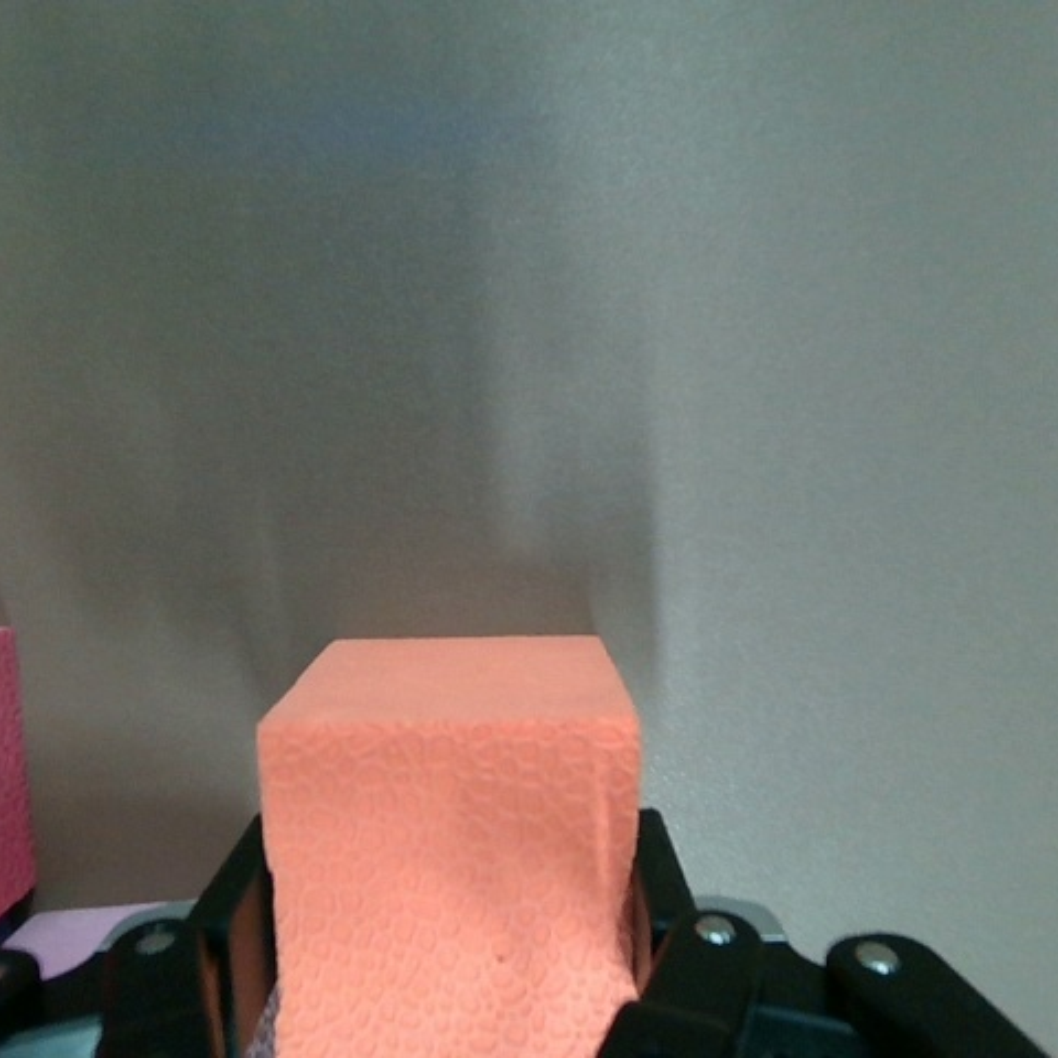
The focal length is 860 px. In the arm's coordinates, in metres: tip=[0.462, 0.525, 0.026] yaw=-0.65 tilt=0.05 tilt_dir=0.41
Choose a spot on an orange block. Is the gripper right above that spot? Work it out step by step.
Orange block: at (448, 838)
Going straight down, the gripper lands at: (457, 843)
Gap right in the picture ≈ 0.000 m
Gap up in the picture ≈ 0.016 m
Picture right, in the arm's axes = (cos(yaw), sin(yaw)) = (cos(-0.65), sin(-0.65)) = (0.796, -0.605)
Picture up, in the arm's axes = (-sin(yaw), cos(yaw)) = (0.605, 0.796)
Move = gap right × picture right + gap up × picture up = 0.000 × (0.796, -0.605) + 0.016 × (0.605, 0.796) = (0.010, 0.013) m
Target = tip + move = (0.462, 0.525) + (0.010, 0.013) = (0.472, 0.538) m
Length of the move = √(0.010² + 0.013²) = 0.016 m
Lined up (within 0.02 m)? 0.016 < 0.02, so yes
